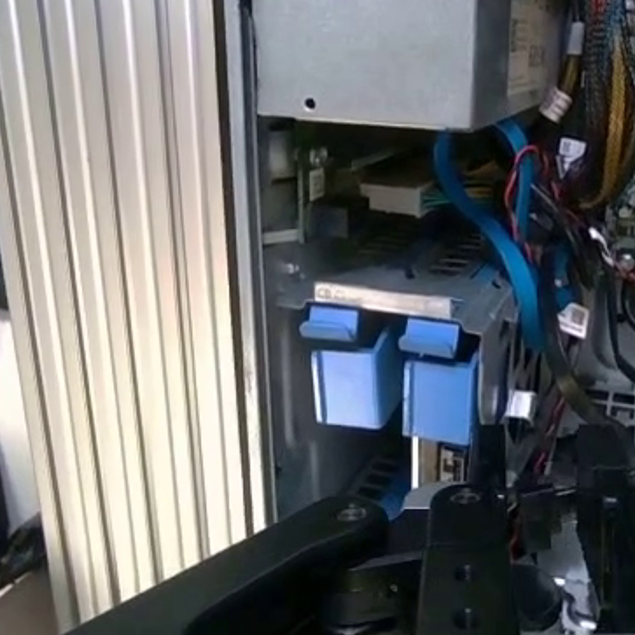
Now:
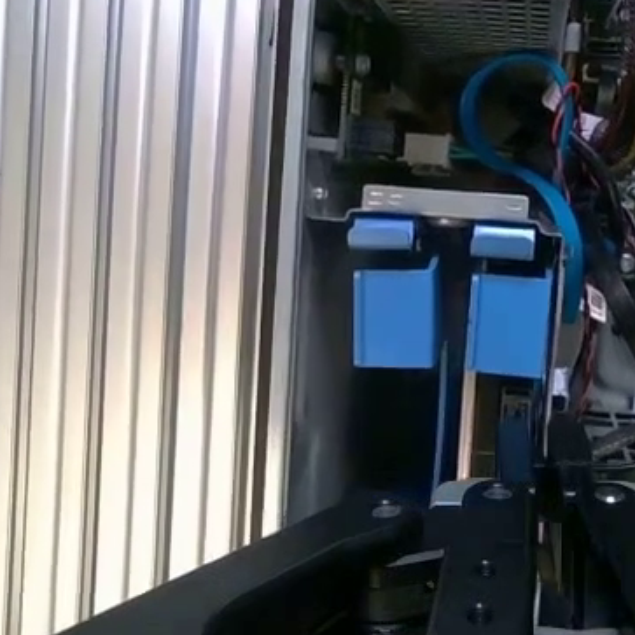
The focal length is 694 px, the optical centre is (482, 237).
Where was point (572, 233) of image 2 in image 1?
[526, 287]
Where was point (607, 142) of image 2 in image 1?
[578, 185]
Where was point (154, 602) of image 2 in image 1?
on the gripper
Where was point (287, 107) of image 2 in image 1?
[237, 229]
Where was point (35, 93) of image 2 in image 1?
[105, 86]
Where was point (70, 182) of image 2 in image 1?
[143, 166]
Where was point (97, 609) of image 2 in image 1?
[205, 500]
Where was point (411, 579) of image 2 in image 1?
on the gripper
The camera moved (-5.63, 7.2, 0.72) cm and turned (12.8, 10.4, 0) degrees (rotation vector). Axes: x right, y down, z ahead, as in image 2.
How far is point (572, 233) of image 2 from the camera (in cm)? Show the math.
In image 1: (526, 287)
Lens distortion: small
With the camera's turn undone = (526, 287) rotated by (-12.8, -10.4, 0) degrees = (398, 449)
Disparity in y = 449 - 233 = 216 px
Pixels from centre = 449 - 237 = 212 px
Depth = (focal length * move down - pixels from centre * move ahead) / disparity = (694 * 7.2 - 212 * 0.72) / 216 = (4996.8 - 152.64) / 216 = 4844.16 / 216 = 22.4 cm
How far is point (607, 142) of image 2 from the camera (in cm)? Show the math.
In image 1: (578, 185)
Lens distortion: small
With the camera's turn undone = (578, 185) rotated by (-12.8, -10.4, 0) degrees = (451, 341)
Disparity in y = 341 - 142 = 199 px
Pixels from centre = 341 - 237 = 104 px
Depth = (focal length * move down - pixels from centre * move ahead) / disparity = (694 * 7.2 - 104 * 0.72) / 199 = (4996.8 - 74.88) / 199 = 4921.92 / 199 = 24.7 cm
